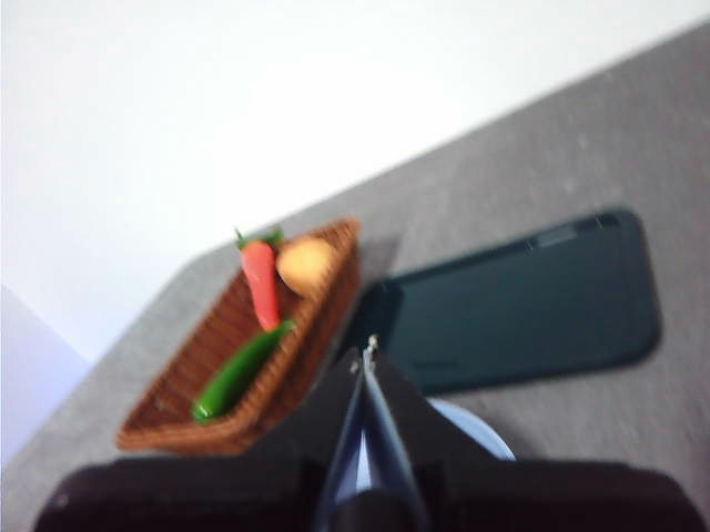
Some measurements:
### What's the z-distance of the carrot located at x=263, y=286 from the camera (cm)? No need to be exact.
58 centimeters from the camera.

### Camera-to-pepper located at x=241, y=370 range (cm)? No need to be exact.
Its depth is about 50 centimeters.

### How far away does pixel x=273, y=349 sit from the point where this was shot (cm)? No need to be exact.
It's 52 centimeters away.

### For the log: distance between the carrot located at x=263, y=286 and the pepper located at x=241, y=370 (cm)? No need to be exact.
About 12 centimeters apart.

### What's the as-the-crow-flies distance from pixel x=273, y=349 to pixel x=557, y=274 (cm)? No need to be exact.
About 29 centimeters.

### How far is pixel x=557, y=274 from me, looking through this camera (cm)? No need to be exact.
Depth: 39 centimeters.

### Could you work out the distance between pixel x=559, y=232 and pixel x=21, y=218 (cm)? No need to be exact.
About 117 centimeters.

